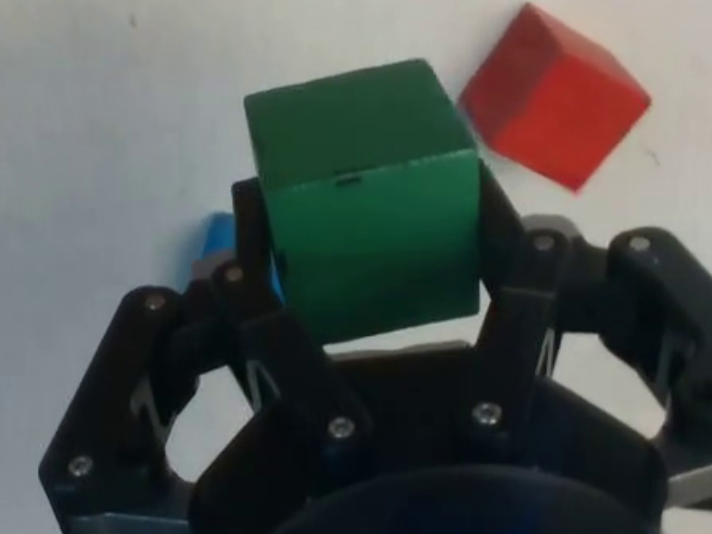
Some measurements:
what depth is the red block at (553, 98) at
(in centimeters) About 39.4 centimeters
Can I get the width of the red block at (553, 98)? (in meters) About 0.068 meters
